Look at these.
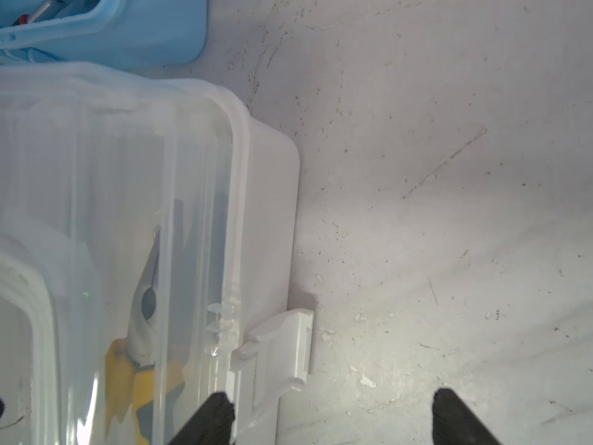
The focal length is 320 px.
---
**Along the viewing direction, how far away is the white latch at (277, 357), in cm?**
17.9

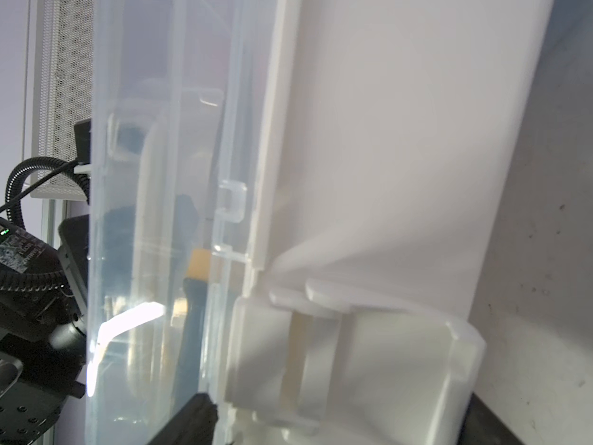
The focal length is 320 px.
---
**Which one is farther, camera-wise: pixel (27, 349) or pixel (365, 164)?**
pixel (27, 349)

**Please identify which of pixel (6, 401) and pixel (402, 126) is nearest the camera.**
pixel (402, 126)

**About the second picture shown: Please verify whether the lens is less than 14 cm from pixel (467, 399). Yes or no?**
yes

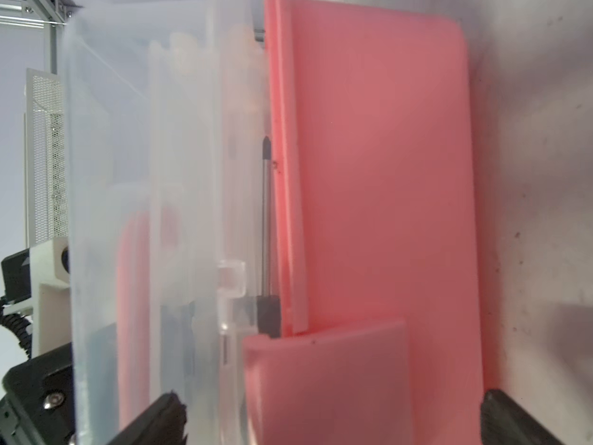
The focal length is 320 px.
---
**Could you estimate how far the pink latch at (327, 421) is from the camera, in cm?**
8.8

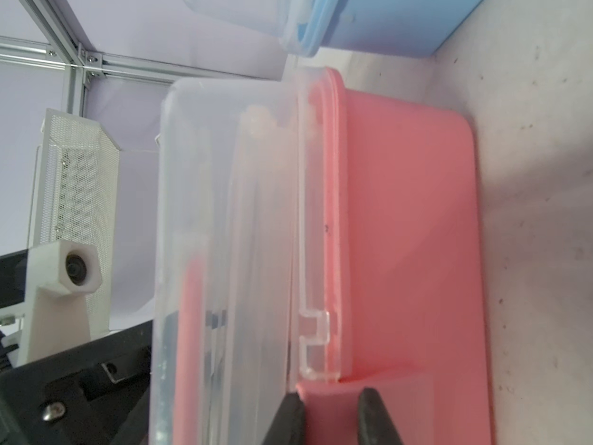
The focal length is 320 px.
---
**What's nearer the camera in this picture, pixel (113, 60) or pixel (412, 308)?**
pixel (412, 308)

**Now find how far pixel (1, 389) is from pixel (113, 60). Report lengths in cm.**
69.6

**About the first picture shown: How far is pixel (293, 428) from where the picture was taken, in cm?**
22.0

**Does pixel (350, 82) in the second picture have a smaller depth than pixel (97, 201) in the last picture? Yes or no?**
yes

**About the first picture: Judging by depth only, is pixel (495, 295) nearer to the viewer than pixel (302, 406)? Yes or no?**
yes

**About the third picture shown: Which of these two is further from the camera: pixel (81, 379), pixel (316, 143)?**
pixel (81, 379)

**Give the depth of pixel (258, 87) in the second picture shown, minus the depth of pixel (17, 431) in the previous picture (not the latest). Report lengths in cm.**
-8.8

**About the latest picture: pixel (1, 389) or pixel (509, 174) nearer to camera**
pixel (509, 174)

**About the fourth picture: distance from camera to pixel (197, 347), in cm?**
11.1

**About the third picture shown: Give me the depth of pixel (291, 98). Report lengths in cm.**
9.7

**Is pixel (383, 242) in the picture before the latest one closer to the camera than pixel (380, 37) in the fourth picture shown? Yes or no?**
yes

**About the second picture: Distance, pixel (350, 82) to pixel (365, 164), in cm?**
1.8

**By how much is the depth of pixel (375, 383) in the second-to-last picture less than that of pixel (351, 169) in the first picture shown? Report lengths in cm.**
10.2

